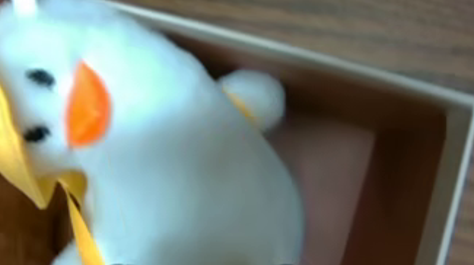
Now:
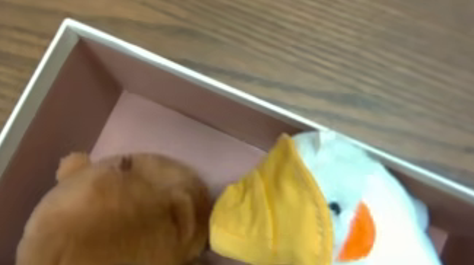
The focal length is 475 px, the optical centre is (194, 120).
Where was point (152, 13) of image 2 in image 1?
out of view
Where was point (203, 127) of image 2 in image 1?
hidden
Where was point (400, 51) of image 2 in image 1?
out of view
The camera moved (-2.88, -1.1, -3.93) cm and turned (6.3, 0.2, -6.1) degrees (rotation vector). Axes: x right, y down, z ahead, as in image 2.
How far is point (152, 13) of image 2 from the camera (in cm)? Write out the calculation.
Match in image 1: out of view, so can't triangulate
Estimated depth ≈ 27.9 cm
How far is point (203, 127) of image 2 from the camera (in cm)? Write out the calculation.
Match in image 1: hidden, so can't triangulate
Estimated depth ≈ 25.9 cm
